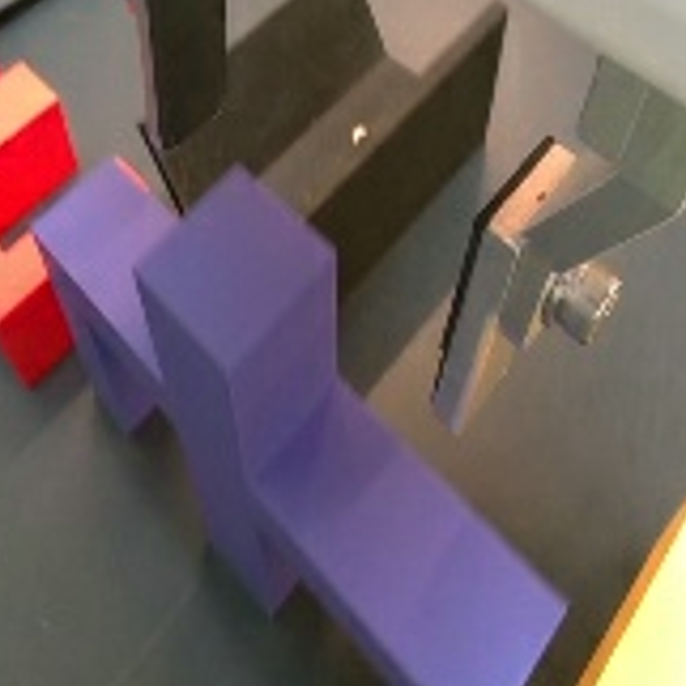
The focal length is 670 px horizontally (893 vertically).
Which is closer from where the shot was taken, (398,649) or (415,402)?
(398,649)

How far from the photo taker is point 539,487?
0.740 ft

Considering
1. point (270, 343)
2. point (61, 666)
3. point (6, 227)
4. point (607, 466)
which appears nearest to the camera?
point (270, 343)

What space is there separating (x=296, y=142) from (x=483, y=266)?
186 millimetres

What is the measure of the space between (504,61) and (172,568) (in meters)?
0.23

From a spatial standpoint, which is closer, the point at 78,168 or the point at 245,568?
the point at 245,568

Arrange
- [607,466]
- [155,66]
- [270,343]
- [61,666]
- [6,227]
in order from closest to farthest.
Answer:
[270,343], [155,66], [61,666], [607,466], [6,227]

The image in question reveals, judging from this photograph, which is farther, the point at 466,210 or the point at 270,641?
the point at 466,210

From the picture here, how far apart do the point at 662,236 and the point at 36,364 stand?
246 mm

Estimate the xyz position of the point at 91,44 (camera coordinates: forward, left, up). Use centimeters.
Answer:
(33.8, 13.1, 11.7)

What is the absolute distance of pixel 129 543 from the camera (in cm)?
21.2

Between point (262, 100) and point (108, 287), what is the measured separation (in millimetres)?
129

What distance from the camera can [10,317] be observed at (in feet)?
0.72

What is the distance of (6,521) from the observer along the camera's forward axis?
0.702 ft

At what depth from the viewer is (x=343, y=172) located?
0.22 m

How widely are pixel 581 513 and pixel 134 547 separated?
14.5 cm

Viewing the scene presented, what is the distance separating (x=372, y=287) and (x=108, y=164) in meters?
0.11

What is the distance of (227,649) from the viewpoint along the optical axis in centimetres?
19.8

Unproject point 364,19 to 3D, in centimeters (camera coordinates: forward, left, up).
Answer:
(31.2, -0.9, 11.2)

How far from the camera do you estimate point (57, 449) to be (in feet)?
0.75

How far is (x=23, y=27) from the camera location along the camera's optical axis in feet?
1.13

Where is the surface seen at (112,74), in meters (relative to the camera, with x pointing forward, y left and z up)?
(0.326, 0.115, 0.101)

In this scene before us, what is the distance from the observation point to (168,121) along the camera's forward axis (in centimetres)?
17.0
